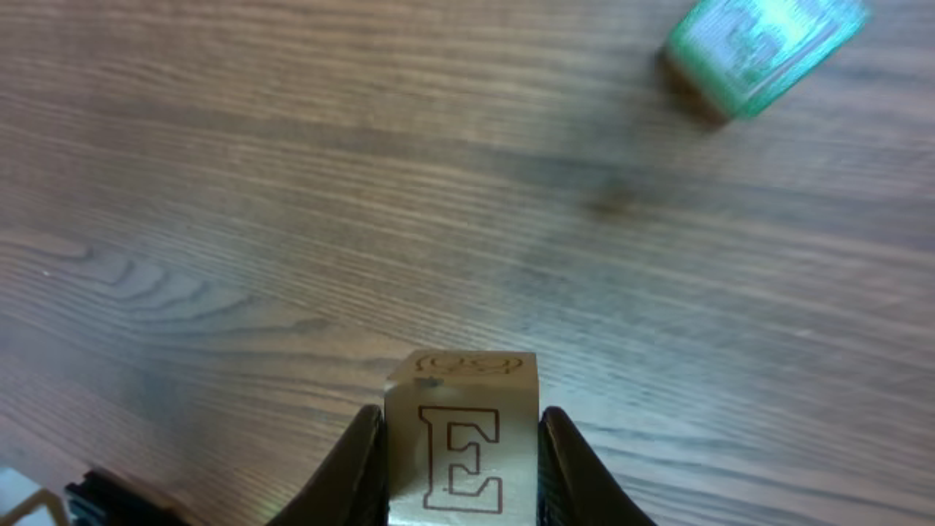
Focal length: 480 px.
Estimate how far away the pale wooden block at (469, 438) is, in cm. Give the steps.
Real size: about 2.8 cm
Endpoints: (389, 438), (536, 438)
Size in pixels = 536 - 389 = 147 px
Distance from the camera = focal length * real size / size in pixels = 480 * 2.8 / 147 = 9.1 cm
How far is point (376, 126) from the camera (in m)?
0.188
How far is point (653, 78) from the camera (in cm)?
14.6
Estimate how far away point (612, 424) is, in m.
0.186
